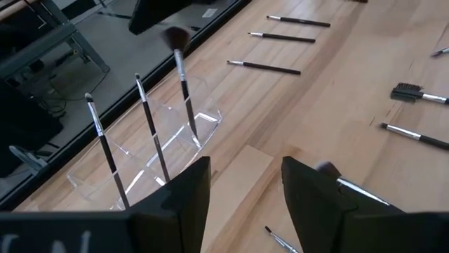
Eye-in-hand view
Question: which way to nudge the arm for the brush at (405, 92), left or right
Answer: right

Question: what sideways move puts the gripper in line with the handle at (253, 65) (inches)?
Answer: right 1.4 in

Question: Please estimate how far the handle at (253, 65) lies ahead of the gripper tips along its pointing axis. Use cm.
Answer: around 31.1 cm

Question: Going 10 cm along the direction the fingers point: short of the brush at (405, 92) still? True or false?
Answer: true

